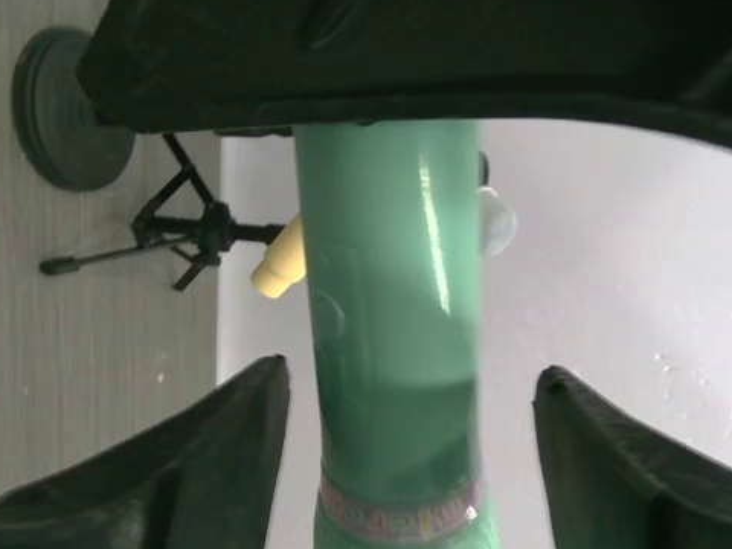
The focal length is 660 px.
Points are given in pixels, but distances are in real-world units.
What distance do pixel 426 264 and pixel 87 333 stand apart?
45.2cm

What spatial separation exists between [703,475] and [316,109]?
0.235 feet

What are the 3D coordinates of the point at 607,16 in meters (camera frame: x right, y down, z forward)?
(0.030, -0.032, 0.081)

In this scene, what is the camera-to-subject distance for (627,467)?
8.1cm

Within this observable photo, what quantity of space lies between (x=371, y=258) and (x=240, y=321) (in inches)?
25.24

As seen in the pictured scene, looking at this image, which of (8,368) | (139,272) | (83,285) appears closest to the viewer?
(8,368)

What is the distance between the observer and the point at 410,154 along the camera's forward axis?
0.109 meters

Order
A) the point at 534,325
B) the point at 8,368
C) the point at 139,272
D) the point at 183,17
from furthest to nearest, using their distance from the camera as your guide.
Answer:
1. the point at 534,325
2. the point at 139,272
3. the point at 8,368
4. the point at 183,17

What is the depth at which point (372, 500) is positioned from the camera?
0.138 meters

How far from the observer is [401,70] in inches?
3.60

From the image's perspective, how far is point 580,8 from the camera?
0.081 m

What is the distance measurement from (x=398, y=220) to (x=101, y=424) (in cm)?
48.9

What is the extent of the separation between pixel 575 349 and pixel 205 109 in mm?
611

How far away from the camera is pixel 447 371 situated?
0.414 ft

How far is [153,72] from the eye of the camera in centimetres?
10.2

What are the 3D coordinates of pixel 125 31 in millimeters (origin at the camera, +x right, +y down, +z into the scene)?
(-35, -36, 101)

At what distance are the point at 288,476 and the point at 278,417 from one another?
2.111 feet

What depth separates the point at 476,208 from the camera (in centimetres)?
12.3

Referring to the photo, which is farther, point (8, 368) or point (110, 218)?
point (110, 218)

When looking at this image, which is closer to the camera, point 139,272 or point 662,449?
point 662,449

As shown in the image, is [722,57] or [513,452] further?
[513,452]

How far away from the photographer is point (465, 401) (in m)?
0.132

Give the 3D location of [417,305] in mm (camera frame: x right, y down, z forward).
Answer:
(9, 6, 119)
